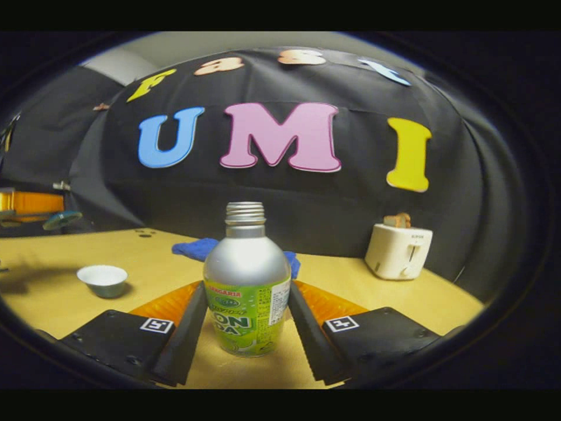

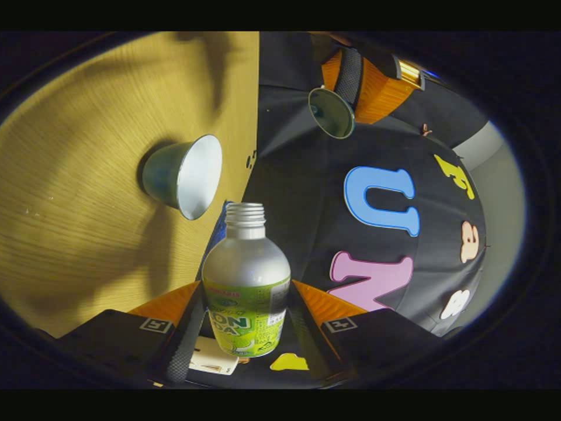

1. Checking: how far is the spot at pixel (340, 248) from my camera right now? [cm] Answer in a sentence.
The picture puts the spot at pixel (340, 248) at a depth of 52.9 centimetres.
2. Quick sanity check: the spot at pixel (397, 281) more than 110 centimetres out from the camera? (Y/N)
N
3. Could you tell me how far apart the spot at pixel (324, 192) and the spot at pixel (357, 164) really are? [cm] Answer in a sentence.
As the crow flies, the spot at pixel (324, 192) to the spot at pixel (357, 164) is 16.3 centimetres.
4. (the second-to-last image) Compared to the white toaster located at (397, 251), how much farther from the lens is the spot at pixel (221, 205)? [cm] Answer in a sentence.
Relative to the white toaster located at (397, 251), the spot at pixel (221, 205) is further back by 13.5 centimetres.
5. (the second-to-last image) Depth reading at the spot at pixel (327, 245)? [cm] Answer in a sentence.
Relative to the camera, the spot at pixel (327, 245) sits at a depth of 50.0 centimetres.
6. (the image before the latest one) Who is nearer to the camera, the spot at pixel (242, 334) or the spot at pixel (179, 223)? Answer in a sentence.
Between the spot at pixel (179, 223) and the spot at pixel (242, 334), the nearer to the camera turns out to be the spot at pixel (242, 334).
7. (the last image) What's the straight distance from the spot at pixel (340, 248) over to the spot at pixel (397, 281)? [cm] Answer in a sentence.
A straight line from the spot at pixel (340, 248) to the spot at pixel (397, 281) would be 23.8 centimetres long.
